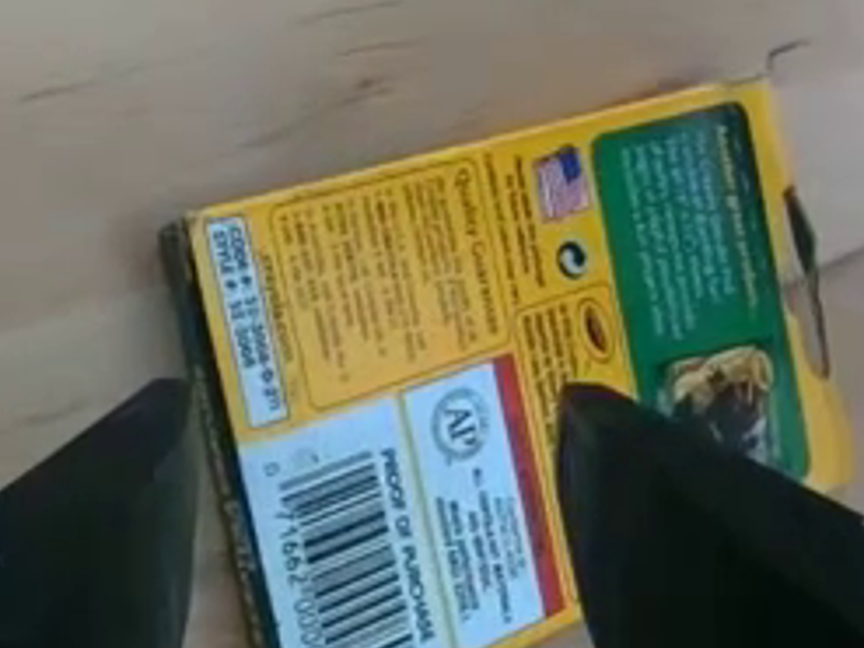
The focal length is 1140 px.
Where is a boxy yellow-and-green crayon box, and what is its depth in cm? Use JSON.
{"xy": [519, 264], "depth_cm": 16.0}
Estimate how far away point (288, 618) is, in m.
0.14
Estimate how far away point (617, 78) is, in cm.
18.2
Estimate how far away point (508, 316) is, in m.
0.16
